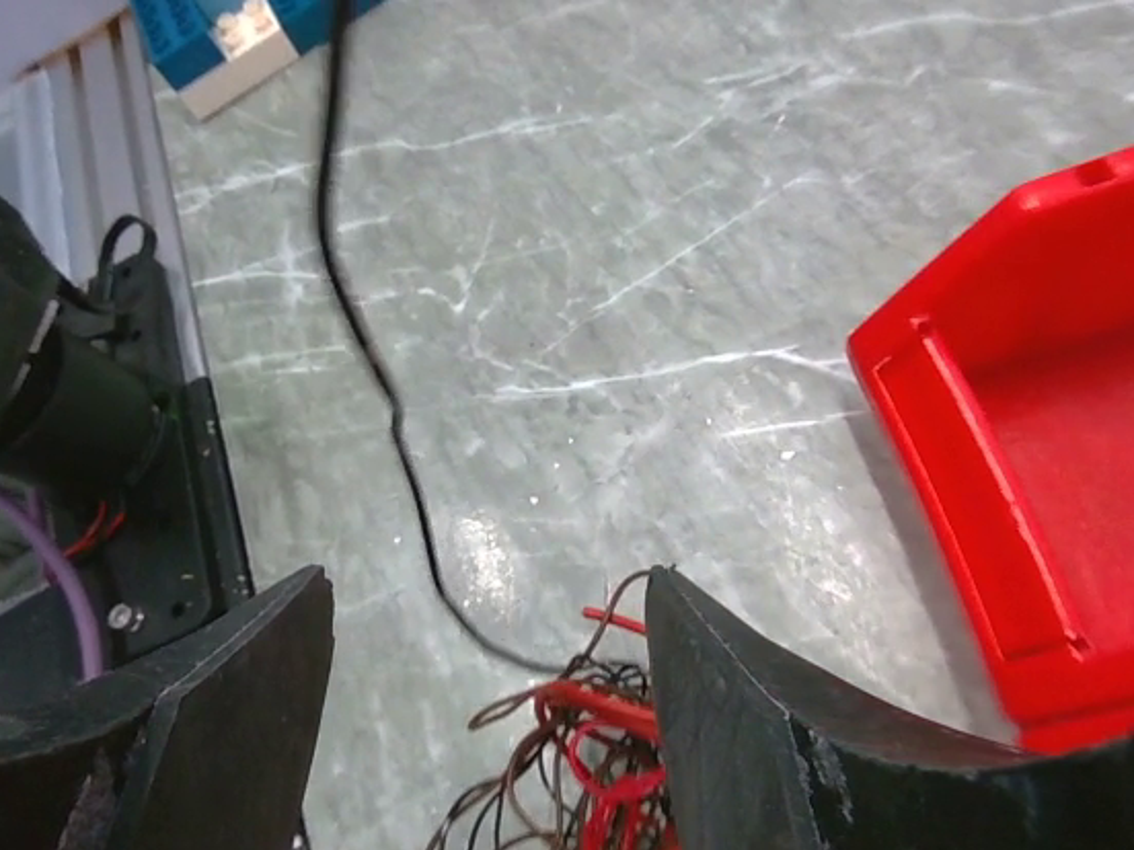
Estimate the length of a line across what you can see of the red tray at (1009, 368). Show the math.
True span: about 12.5 cm
Edges: (1003, 200), (1003, 703)
Span in the image = 703 - 200 = 503 px
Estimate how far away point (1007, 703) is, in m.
0.20
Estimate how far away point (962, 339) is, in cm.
23.9
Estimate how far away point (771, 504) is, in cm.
26.8
